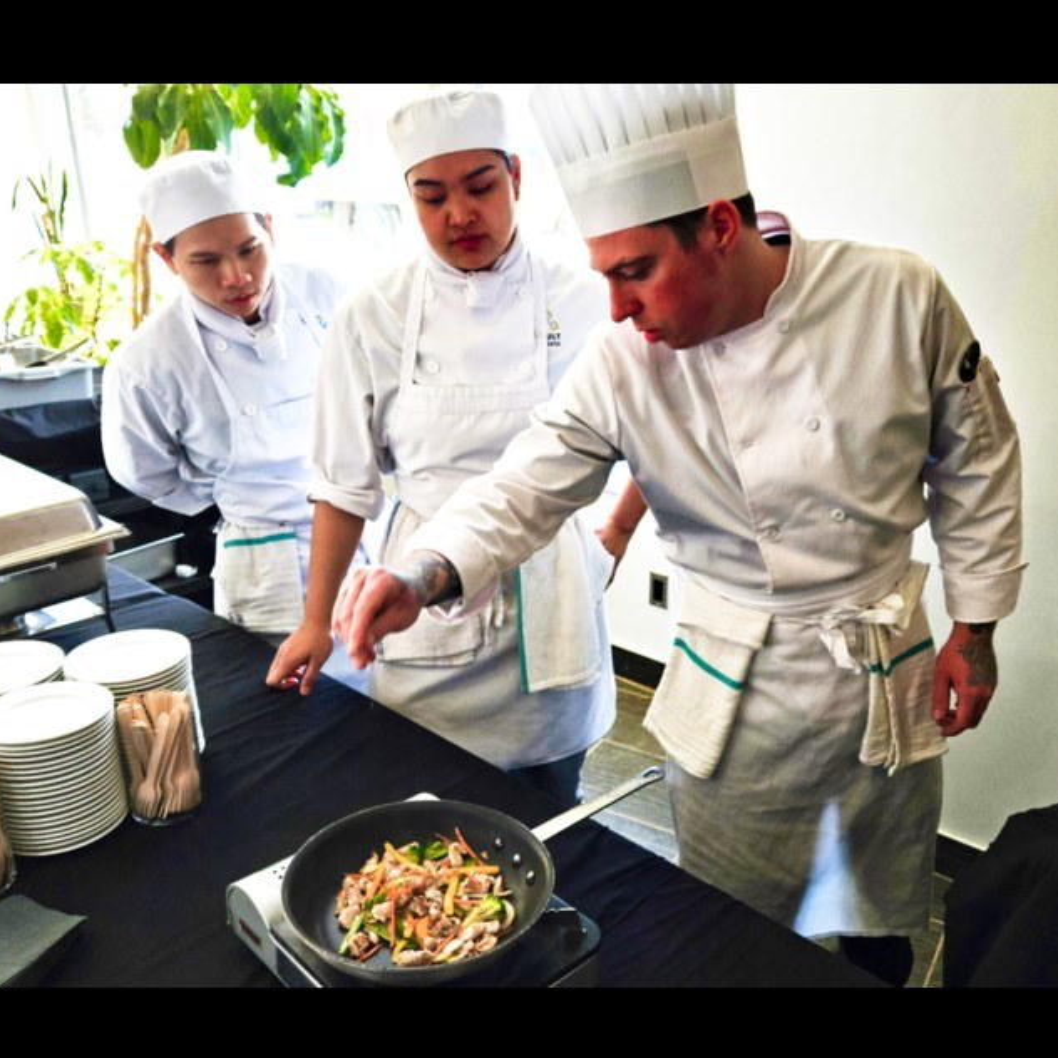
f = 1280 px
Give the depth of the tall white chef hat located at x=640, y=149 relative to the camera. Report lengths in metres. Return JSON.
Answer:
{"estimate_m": 1.52}
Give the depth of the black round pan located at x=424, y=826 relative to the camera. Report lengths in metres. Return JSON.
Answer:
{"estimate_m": 1.40}
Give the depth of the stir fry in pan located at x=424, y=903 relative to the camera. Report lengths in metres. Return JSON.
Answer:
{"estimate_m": 1.31}
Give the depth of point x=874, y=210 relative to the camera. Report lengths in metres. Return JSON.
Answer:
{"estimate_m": 2.45}
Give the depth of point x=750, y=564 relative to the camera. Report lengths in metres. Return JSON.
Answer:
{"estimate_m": 1.72}
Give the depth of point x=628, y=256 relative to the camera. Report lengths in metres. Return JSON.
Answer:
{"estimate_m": 1.55}
